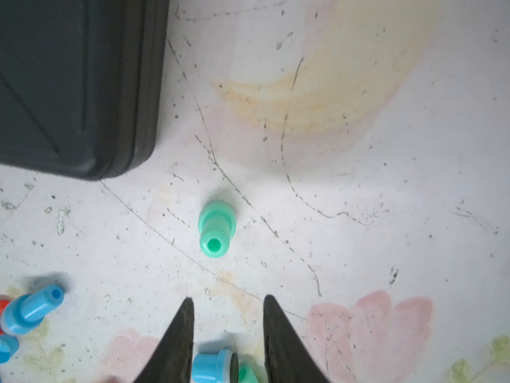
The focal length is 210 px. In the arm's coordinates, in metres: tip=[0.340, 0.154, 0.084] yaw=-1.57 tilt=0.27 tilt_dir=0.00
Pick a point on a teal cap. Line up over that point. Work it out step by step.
Teal cap: at (217, 217)
Spot straight below the gripper: (227, 239)
Offset right in the picture ≈ -0.007 m
Offset up in the picture ≈ 0.024 m
Picture right, in the arm's axes = (cos(yaw), sin(yaw)) = (cos(-1.57), sin(-1.57)) = (0.001, -1.000)
Picture up, in the arm's axes = (-sin(yaw), cos(yaw)) = (1.000, 0.001)
Move = offset right × picture right + offset up × picture up = -0.007 × (0.001, -1.000) + 0.024 × (1.000, 0.001) = (0.024, 0.007) m
New position = tip + move = (0.340, 0.154) + (0.024, 0.007) = (0.364, 0.161) m
Length of the move = √(0.024² + 0.007²) = 0.025 m
Already lined up (within 0.02 m)? 0.025 ≥ 0.02, so no
